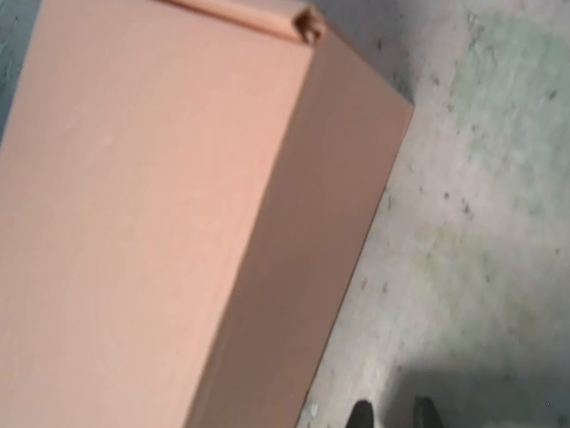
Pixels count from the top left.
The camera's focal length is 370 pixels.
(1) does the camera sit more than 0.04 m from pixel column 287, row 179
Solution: yes
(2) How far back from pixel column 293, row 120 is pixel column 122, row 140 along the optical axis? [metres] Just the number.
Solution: 0.032
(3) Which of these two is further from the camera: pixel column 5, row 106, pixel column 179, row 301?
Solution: pixel column 5, row 106
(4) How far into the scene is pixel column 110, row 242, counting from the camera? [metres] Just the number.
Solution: 0.108
